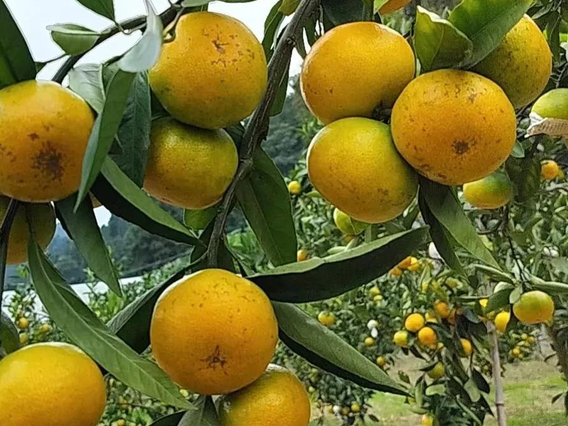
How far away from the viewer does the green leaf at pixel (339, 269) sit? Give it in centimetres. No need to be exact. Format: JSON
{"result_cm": 60}
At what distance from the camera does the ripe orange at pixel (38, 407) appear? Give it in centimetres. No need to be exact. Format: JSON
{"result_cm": 53}
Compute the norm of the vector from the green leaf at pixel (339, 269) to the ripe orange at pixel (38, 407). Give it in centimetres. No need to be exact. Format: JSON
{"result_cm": 17}
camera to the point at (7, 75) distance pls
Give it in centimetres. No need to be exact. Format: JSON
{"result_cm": 55}
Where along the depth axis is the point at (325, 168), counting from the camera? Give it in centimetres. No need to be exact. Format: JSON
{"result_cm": 61}
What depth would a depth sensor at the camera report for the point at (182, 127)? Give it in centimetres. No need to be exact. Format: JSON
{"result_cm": 61}
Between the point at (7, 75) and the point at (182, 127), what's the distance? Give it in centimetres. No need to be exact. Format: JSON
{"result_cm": 10}
